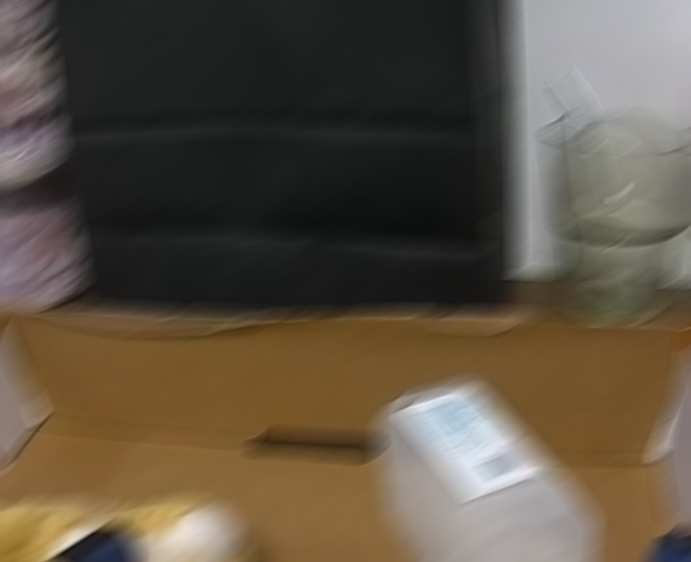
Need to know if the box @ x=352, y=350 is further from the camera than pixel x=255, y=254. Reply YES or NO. NO
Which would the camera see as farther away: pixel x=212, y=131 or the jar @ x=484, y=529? pixel x=212, y=131
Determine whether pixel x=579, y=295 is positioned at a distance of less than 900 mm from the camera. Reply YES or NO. YES
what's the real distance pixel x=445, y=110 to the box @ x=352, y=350 approx. 122 mm
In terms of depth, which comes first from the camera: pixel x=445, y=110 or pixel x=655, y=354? pixel x=655, y=354
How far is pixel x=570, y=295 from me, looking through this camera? approx. 448 mm
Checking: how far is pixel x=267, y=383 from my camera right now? approx. 341 mm
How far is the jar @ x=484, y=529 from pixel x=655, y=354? approx. 121 mm
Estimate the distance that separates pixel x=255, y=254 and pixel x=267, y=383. approx. 110 mm
